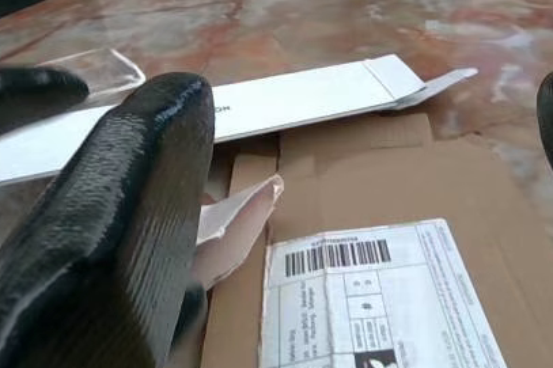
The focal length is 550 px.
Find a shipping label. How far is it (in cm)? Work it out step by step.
Position in the image: (382, 313)
Edges: (262, 331), (482, 306)
Apparent size = sqrt((482 - 262)**2 + (331 - 306)**2) = 221 px
Actual size ~ 9.1 cm
Distance from the camera = focal length * actual size / apparent size = 550 * 9.1 / 221 = 22.6 cm
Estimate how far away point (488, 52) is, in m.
0.50
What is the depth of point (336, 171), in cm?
32.6
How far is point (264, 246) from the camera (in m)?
0.28
